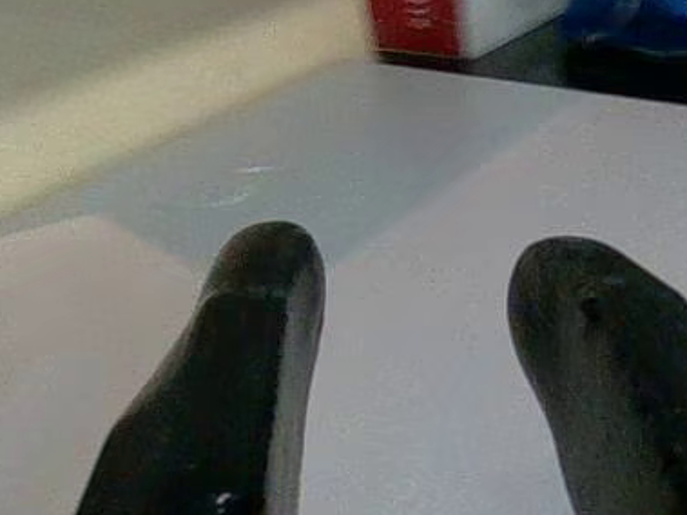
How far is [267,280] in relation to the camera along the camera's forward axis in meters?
0.08

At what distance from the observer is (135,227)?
58.5 cm

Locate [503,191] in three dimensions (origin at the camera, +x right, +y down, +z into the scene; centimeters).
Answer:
(11.7, -4.9, 53.5)

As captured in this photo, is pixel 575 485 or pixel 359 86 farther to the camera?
pixel 359 86

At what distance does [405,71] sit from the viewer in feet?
2.65

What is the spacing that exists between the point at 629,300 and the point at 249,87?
0.77 metres

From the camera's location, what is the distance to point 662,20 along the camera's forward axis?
0.66 meters

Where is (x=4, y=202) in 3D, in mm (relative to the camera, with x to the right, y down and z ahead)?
(-305, -50, 665)

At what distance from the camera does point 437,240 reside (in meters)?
0.49

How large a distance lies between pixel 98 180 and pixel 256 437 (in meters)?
0.67

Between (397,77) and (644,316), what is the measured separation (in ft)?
2.46

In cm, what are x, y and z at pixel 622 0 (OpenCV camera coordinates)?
(27.2, -24.9, 68.9)

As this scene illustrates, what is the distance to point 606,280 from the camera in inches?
3.17

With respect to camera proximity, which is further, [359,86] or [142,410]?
[359,86]

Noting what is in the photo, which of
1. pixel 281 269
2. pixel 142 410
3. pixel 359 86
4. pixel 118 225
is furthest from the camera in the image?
pixel 359 86

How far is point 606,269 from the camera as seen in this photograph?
3.29 inches

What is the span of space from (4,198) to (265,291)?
659 millimetres

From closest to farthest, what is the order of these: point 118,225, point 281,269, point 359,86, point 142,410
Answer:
point 142,410 < point 281,269 < point 118,225 < point 359,86

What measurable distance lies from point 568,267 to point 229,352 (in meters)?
0.04

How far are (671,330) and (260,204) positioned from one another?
522 millimetres

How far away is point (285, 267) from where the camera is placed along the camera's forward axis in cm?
8.7

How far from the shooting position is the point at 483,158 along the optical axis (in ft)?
1.93

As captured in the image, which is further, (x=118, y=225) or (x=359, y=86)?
(x=359, y=86)
